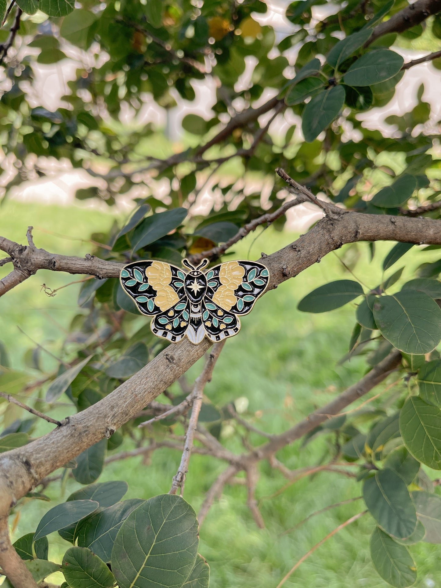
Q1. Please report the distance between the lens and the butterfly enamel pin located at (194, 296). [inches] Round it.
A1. 9 inches.

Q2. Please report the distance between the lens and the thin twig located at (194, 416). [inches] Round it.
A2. 7 inches.

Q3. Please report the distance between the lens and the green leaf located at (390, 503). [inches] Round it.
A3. 9 inches.

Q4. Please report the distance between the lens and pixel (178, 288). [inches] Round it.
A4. 8 inches.

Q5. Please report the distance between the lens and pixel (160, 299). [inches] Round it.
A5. 8 inches.

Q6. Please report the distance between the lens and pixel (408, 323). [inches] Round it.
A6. 8 inches.

